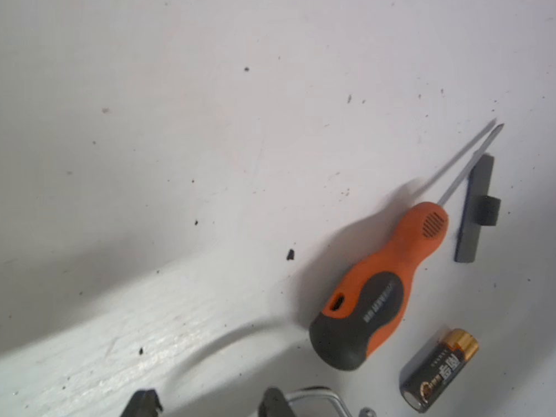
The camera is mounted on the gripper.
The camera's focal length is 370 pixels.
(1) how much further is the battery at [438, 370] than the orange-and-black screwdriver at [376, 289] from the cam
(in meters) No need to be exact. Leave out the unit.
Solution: 0.07
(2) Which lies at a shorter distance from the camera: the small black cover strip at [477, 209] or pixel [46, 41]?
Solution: pixel [46, 41]
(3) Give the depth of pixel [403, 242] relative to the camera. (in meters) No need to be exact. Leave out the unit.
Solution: 0.17
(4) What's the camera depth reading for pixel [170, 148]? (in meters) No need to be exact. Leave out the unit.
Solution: 0.11
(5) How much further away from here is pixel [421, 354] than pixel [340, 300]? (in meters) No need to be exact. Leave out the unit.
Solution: 0.07
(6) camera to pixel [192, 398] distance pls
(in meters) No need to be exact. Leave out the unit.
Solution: 0.14
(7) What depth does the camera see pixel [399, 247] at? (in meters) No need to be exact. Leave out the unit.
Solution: 0.17
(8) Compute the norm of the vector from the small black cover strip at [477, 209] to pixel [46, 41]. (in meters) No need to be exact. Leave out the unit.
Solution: 0.22
